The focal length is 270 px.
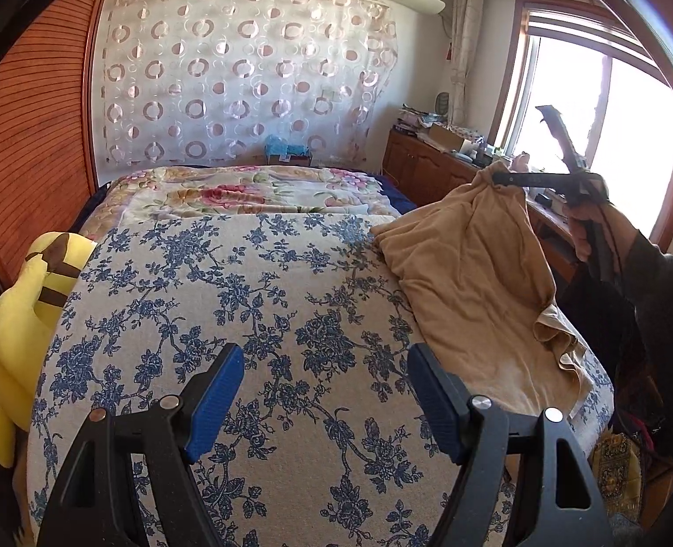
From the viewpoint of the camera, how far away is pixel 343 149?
203.8cm

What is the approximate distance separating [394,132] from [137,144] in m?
2.024

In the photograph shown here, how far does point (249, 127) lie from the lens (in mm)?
1697

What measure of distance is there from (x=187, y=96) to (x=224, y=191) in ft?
3.571

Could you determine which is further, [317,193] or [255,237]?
[317,193]

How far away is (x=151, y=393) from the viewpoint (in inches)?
5.90

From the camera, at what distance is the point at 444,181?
1662 millimetres

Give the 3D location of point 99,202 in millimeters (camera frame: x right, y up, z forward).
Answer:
(-955, 297, 765)

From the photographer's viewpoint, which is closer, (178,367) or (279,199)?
(178,367)

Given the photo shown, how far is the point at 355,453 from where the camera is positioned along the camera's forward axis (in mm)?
154

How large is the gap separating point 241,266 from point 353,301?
125 millimetres

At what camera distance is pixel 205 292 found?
0.787 feet

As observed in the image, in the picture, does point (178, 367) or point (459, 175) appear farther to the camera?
point (459, 175)

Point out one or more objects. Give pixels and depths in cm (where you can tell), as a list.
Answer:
- wooden wardrobe (31, 137)
- blue-flowered bed cover (243, 301): 24.2 cm
- yellow plush toy (26, 301)
- pink-flowered blanket (252, 190): 108.1 cm
- window (597, 115)
- tan garment (473, 265): 31.0 cm

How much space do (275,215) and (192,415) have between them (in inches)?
13.53

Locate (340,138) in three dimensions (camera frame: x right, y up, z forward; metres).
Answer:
(0.043, 1.065, 1.973)

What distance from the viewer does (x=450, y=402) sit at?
0.074 metres

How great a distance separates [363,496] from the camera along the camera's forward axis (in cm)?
12.9
